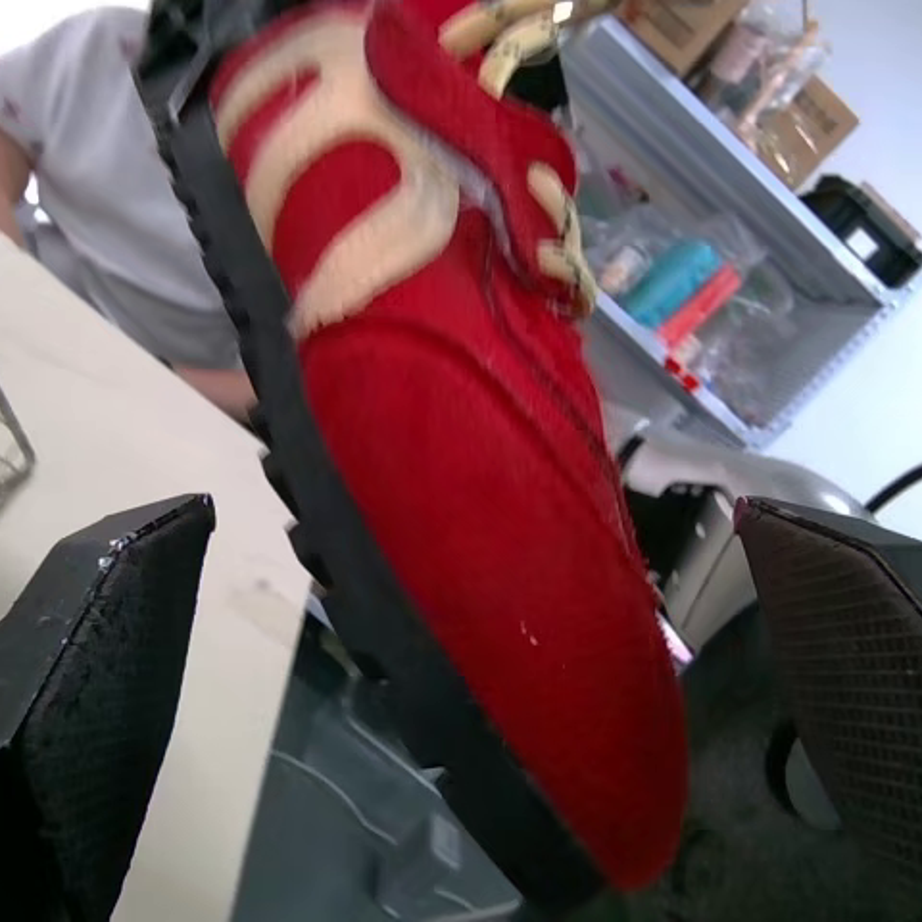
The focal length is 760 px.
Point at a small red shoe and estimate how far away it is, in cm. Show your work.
Location: (413, 216)
Edge pixels: (277, 483), (599, 423)
Apparent size = √((599 − 277)² + (483 − 423)²) = 328 px
Physical size ≈ 5.1 cm
Distance = focal length × physical size / apparent size = 760 × 5.1 / 328 = 11.8 cm
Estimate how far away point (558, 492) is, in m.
0.10
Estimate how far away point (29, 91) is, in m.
0.95
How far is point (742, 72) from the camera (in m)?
1.35
